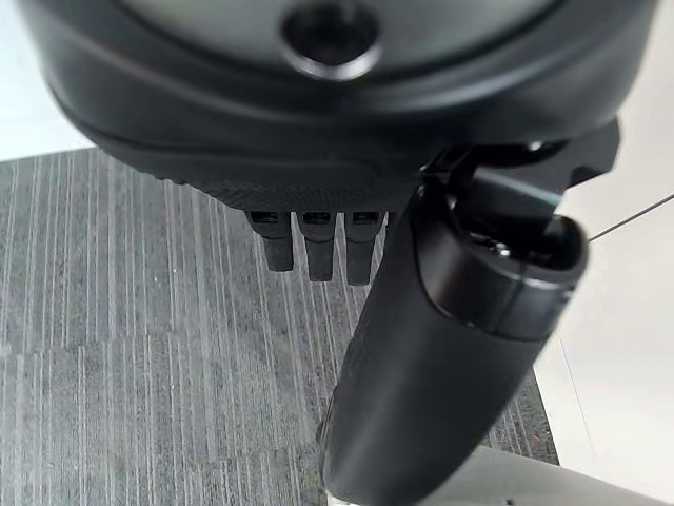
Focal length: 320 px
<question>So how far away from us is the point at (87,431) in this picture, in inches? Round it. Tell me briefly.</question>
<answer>Roughly 21 in.</answer>
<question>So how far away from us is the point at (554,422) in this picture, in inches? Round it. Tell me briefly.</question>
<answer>Roughly 21 in.</answer>
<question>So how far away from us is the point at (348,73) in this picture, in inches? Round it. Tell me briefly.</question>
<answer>Roughly 2 in.</answer>
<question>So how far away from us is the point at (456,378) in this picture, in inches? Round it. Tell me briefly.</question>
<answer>Roughly 3 in.</answer>
